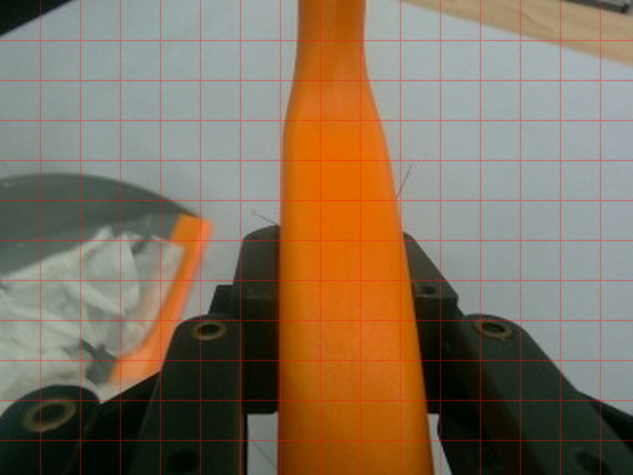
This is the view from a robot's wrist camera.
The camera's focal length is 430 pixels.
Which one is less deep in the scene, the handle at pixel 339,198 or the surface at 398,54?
the handle at pixel 339,198

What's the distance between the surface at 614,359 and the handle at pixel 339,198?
5.8 inches

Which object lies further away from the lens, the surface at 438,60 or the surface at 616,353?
the surface at 438,60

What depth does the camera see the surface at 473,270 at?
7.8 inches

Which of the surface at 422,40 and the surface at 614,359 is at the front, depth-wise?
the surface at 614,359

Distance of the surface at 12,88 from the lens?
12.1 inches

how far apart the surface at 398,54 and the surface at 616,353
8.6 inches

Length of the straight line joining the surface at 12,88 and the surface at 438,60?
12.2 inches

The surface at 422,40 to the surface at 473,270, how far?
7.4 inches

